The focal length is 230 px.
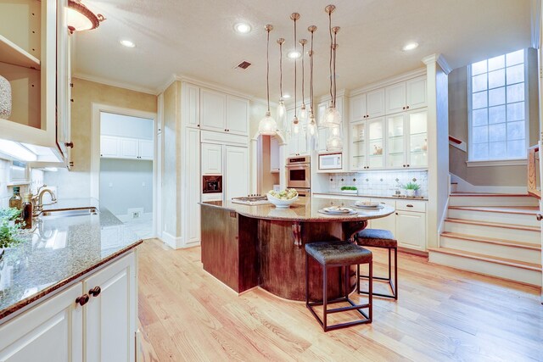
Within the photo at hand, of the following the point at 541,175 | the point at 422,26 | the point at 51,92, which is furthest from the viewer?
the point at 422,26

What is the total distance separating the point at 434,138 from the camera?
3.30 metres

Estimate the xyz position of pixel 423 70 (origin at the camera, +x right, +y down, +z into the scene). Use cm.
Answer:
(228, -165, 351)

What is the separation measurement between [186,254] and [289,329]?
2260 mm

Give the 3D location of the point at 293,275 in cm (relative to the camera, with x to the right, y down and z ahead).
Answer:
(20, 89, 221)

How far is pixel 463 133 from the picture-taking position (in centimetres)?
457

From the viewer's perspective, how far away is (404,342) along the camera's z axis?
164 cm

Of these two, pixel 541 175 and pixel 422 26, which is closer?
pixel 541 175

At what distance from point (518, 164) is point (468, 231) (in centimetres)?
183

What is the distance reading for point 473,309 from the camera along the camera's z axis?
2027mm

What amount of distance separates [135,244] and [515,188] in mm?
5564

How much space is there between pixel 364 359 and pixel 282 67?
3.49 metres

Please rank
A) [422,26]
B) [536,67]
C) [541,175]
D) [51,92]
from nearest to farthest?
[51,92] → [541,175] → [422,26] → [536,67]

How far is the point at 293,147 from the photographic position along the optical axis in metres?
5.20

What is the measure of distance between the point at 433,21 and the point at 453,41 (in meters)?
0.60

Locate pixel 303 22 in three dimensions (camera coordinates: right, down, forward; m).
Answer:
(0.34, -1.68, 2.49)

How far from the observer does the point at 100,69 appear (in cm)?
353

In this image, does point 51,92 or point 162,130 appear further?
point 162,130

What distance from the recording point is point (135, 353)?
1309 millimetres

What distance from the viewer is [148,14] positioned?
2.38 m

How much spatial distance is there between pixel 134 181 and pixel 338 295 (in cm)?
643

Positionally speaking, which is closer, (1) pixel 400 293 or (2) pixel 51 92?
(2) pixel 51 92

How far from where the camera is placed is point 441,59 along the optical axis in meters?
3.28
